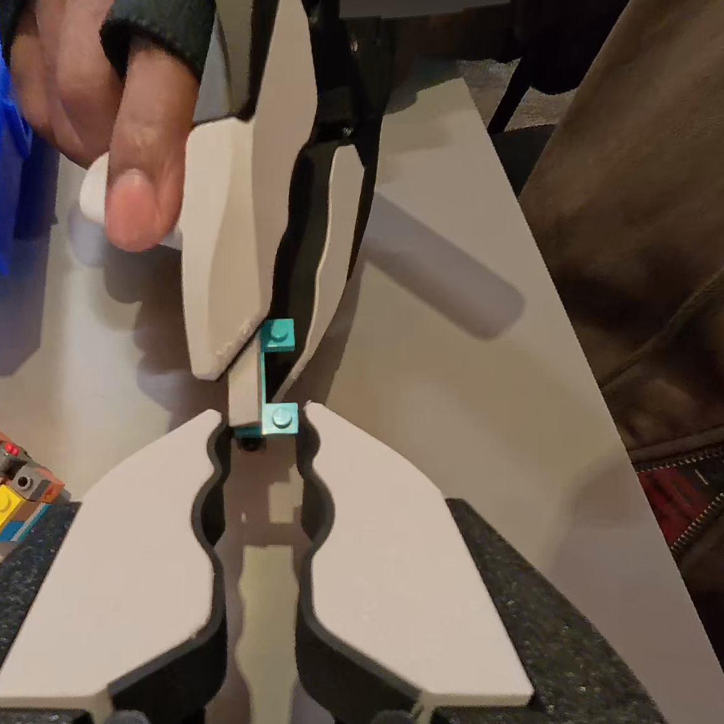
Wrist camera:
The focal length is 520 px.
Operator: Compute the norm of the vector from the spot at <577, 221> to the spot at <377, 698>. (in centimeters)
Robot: 25.7
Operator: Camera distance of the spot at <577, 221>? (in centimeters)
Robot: 27.8
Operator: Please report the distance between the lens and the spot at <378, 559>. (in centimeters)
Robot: 8.0
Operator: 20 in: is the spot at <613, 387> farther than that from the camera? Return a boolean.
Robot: False
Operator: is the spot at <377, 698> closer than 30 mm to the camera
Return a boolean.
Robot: False
